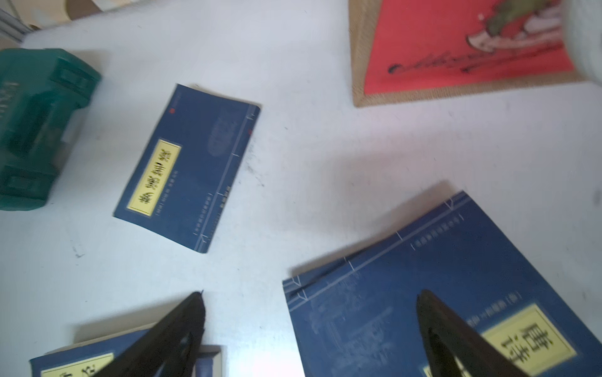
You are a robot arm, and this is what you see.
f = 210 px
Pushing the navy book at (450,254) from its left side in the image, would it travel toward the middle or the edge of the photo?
the edge
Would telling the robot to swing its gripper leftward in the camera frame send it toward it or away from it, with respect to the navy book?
away from it
